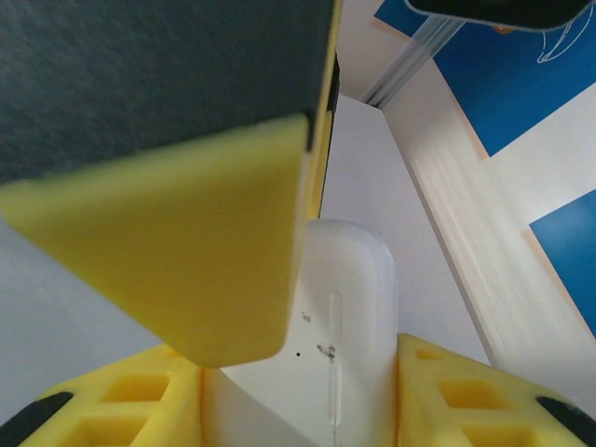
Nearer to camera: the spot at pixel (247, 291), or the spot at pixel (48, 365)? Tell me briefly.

The spot at pixel (247, 291), by the look of it.

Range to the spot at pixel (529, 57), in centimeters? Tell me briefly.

Maybe 54.5 centimetres.

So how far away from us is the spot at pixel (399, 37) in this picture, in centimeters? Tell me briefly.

Depth: 68.8 centimetres.

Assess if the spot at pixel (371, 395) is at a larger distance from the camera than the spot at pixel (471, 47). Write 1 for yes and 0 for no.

0

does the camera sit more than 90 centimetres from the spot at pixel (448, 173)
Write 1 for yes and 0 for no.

0

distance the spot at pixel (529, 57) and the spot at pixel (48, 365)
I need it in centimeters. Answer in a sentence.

That's roughly 69.5 centimetres.

